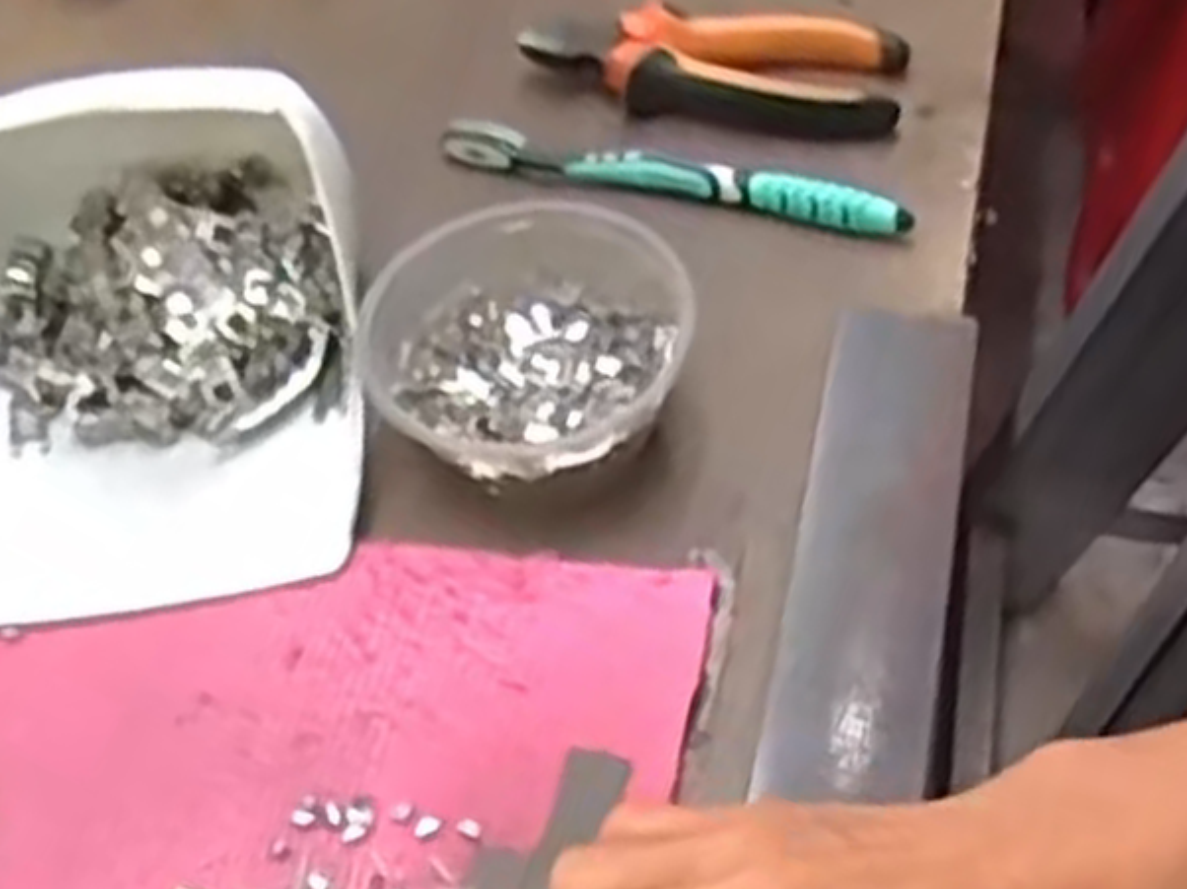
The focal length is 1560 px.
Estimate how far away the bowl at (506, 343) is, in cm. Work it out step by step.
Edges: (358, 339), (692, 339)
Real size across the line of sight ≈ 10.9 cm
Apparent size = 692 − 358 = 334 px
Depth = focal length × real size ÷ apparent size = 1560 × 10.9 ÷ 334 = 50.9 cm
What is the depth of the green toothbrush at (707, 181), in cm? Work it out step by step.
Edges: (441, 136), (913, 220)
Real size across the line of sight ≈ 18.2 cm
Apparent size = √((913 − 441)² + (220 − 136)²) = 479 px
Depth = focal length × real size ÷ apparent size = 1560 × 18.2 ÷ 479 = 59.3 cm
